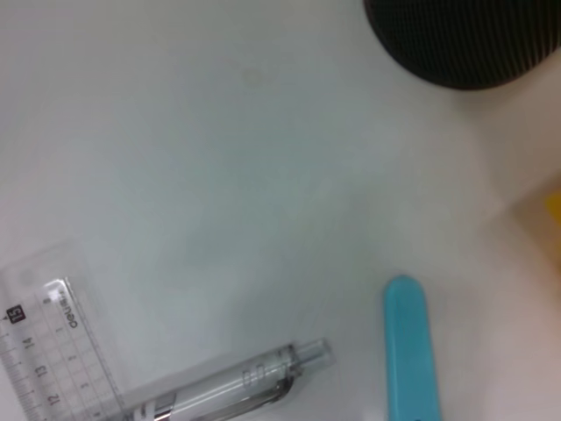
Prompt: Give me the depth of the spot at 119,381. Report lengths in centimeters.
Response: 18.7 cm

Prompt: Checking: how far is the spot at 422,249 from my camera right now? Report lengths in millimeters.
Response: 195 mm

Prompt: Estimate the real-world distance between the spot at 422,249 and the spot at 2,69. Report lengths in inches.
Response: 6.7 in

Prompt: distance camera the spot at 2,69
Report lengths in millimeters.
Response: 199 mm

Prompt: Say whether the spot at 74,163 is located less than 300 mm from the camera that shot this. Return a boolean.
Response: true

